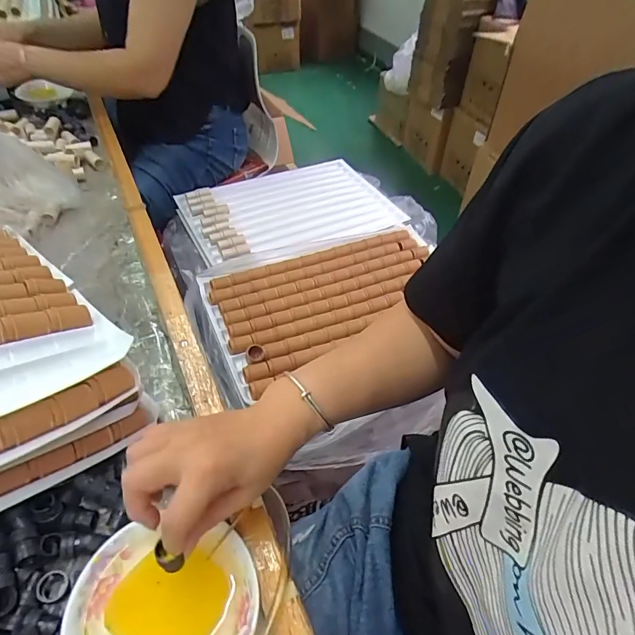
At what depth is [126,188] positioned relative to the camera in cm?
72.4

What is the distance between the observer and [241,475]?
0.971 feet

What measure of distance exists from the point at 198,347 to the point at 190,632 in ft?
0.880

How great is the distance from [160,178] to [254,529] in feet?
2.922

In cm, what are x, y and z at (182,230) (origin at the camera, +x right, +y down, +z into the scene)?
(-32.0, -20.5, 102.5)

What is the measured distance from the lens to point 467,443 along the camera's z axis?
248 millimetres

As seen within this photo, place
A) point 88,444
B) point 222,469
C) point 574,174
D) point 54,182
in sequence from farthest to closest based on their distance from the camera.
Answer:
point 54,182 → point 88,444 → point 222,469 → point 574,174

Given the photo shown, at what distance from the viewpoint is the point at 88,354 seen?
14.31 inches

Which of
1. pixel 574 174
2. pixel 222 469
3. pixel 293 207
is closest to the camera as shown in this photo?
pixel 574 174

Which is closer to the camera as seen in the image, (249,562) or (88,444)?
(249,562)

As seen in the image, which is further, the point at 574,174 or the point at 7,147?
the point at 7,147

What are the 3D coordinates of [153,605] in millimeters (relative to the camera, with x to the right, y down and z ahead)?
(-121, 212, 310)

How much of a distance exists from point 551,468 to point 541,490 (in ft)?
0.048

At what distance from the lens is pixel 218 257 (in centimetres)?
87.7

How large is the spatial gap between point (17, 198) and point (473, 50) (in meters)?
1.920

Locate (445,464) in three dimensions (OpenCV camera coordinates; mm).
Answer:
(79, 91, 265)

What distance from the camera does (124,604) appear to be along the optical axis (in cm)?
30.7

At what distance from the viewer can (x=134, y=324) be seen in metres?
0.536

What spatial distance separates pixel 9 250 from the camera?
18.32 inches

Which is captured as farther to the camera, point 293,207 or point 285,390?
point 293,207

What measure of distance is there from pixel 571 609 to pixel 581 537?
3.9cm

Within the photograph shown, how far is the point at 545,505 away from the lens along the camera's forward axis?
0.706 ft

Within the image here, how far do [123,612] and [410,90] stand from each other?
100.06 inches
